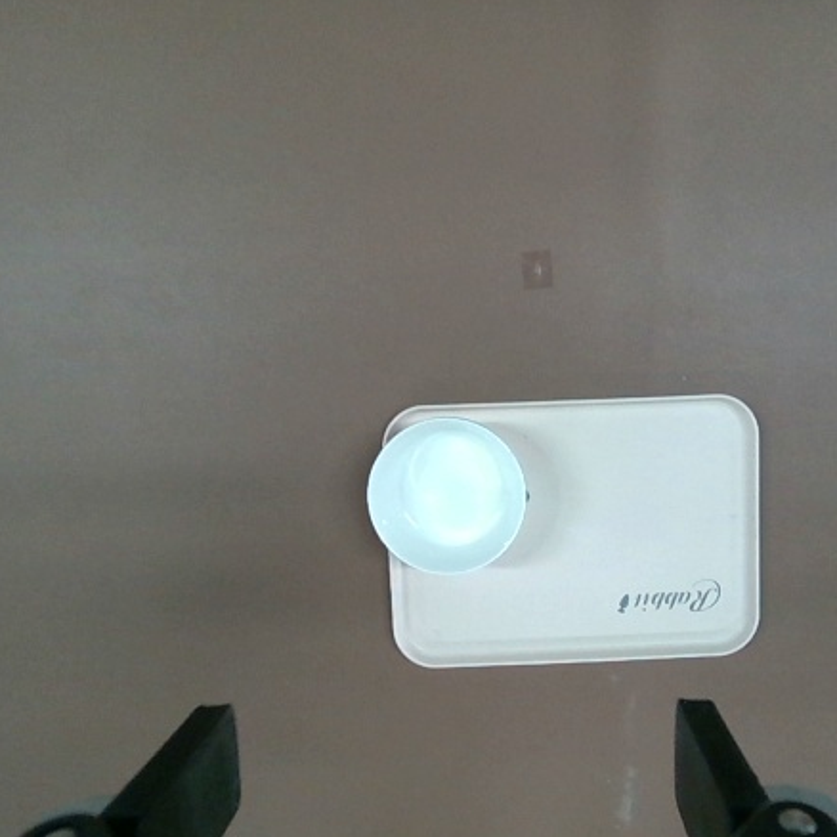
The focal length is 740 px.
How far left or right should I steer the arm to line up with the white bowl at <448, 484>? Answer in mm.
37 mm left
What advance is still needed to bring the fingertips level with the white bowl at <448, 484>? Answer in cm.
43.0 cm
